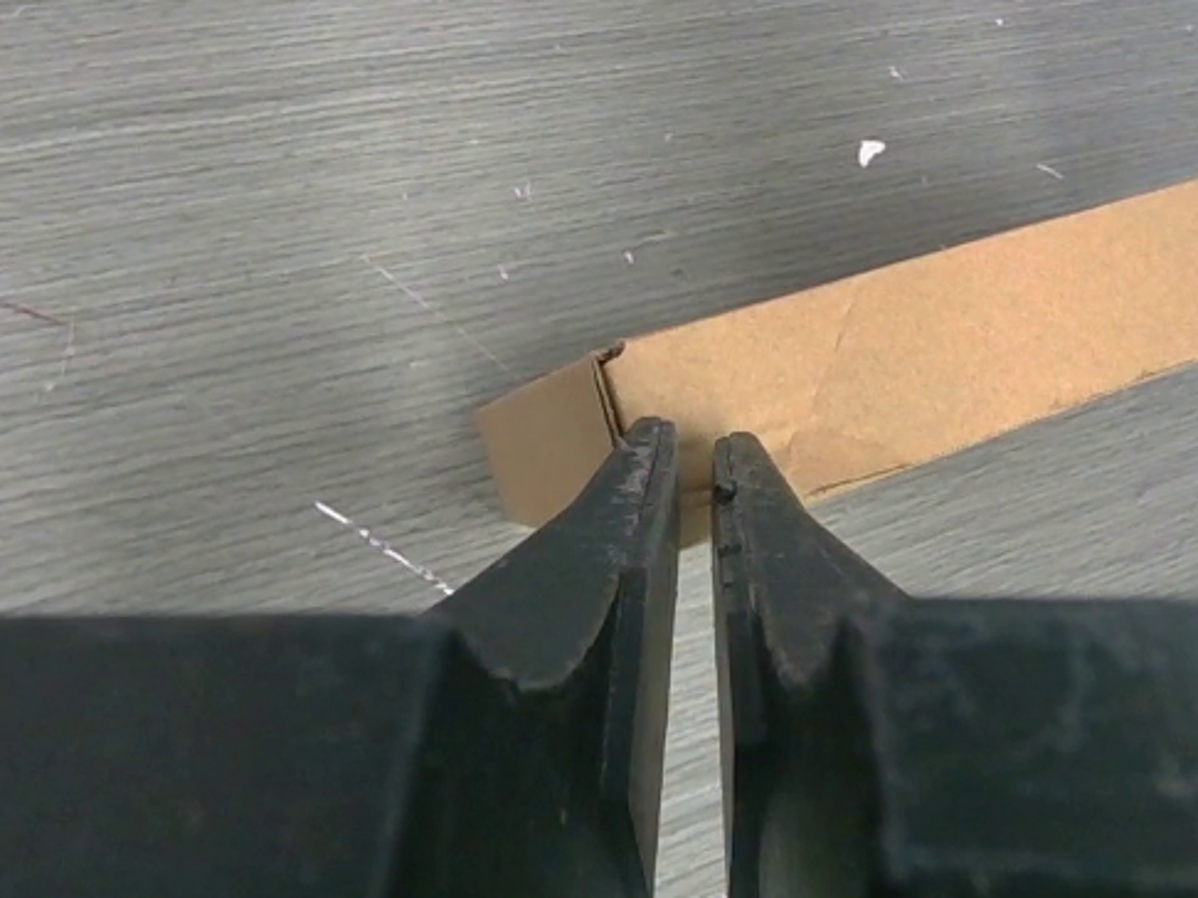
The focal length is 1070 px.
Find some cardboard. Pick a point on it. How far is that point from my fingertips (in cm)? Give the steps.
Where the fingertips would meet: pixel (686, 458), depth ≈ 14.9 cm
Cardboard: pixel (876, 371), depth ≈ 16.1 cm
Forward = object depth − fingertip depth = 16.1 − 14.9 = 1.2 cm
Right of the fingertips ≈ 2.9 cm
Down from the fingertips ≈ -1.2 cm
Straight-line distance = √(forward² + right² + down²) = √(1.2² + 2.9² + (-1.2)²) = 3.4 cm
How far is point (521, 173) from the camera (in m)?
0.28
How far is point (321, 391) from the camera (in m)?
0.26
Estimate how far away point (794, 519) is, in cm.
10.7
